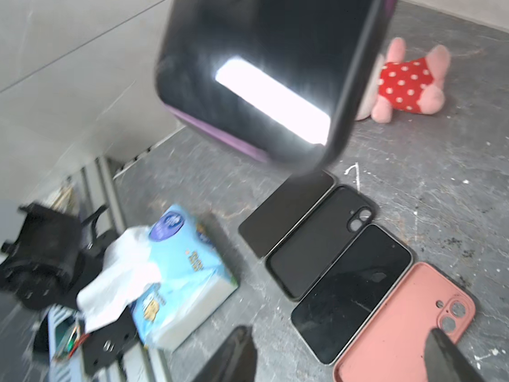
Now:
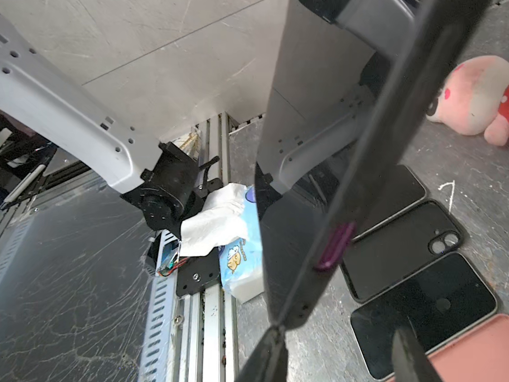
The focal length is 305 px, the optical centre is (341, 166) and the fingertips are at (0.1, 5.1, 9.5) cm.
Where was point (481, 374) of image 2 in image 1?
[412, 319]
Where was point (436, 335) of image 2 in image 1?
[369, 302]
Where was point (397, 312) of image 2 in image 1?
[333, 296]
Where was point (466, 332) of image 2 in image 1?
[393, 289]
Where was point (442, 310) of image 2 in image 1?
[370, 279]
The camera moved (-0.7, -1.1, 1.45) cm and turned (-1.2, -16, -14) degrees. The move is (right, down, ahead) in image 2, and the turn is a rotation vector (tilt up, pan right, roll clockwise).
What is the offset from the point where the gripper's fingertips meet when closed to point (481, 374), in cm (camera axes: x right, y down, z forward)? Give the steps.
Match in image 1: (412, 319)
Lens distortion: small, but non-square pixels can throw off triangulation
Estimated depth ≈ 28.2 cm
Right of the camera ≈ 13.0 cm
Down from the camera ≈ 17.9 cm
From the fingertips = (right, down, depth) − fingertips = (13.0, 17.9, 28.2) − (0.1, 5.1, 9.5) = (12.9, 12.8, 18.7) cm
If I closed now, would that point be between the fingertips? no
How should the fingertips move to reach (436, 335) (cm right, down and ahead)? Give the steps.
Match in image 1: (369, 302)
Lens distortion: small, but non-square pixels can throw off triangulation
Estimated depth ≈ 31.0 cm
Right of the camera ≈ 9.7 cm
Down from the camera ≈ 16.0 cm
From the fingertips = (right, down, depth) − fingertips = (9.7, 16.0, 31.0) − (0.1, 5.1, 9.5) = (9.6, 10.9, 21.5) cm
If I closed now, would that point be between the fingertips? no
